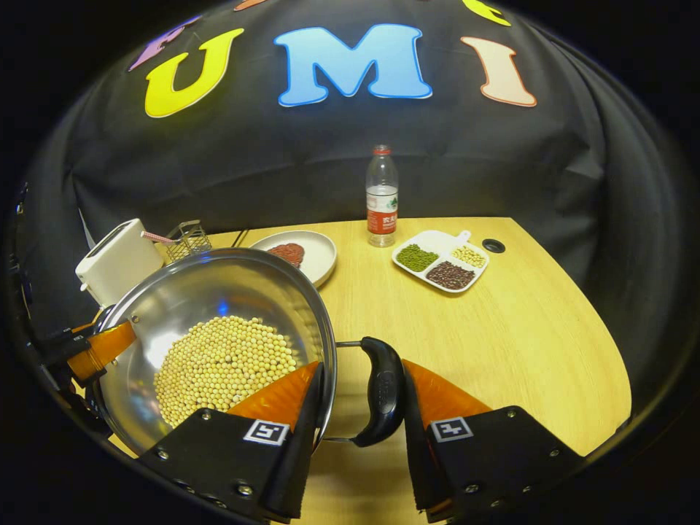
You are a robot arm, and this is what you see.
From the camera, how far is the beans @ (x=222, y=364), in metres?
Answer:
0.176 m
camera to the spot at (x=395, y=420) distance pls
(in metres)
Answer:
0.083 m
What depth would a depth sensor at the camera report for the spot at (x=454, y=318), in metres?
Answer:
0.306 m
